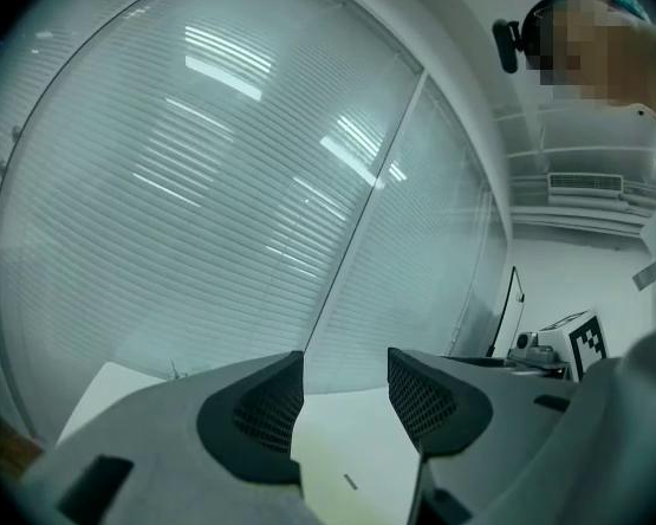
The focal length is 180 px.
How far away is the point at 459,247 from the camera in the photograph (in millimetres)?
887

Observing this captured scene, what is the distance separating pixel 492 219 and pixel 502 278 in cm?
99.1

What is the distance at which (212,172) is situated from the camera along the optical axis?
13.44 inches

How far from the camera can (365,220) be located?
0.520 meters

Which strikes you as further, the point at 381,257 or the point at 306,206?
the point at 381,257

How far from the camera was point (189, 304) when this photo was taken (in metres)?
0.359

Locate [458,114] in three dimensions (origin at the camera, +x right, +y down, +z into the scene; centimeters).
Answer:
(77.2, -91.0, 73.4)

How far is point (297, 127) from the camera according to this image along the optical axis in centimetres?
41.0

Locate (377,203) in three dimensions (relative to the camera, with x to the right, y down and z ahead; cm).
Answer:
(16.4, -19.6, 56.3)

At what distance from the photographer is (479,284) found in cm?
115.2

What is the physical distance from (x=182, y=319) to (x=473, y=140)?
1.719 meters

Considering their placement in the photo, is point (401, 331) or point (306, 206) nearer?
point (306, 206)

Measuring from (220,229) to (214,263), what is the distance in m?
0.077

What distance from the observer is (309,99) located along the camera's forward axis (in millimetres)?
407

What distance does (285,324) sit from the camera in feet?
1.592

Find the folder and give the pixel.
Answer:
(348,464)

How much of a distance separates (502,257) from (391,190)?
2.029m

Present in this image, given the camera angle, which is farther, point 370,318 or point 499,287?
point 499,287
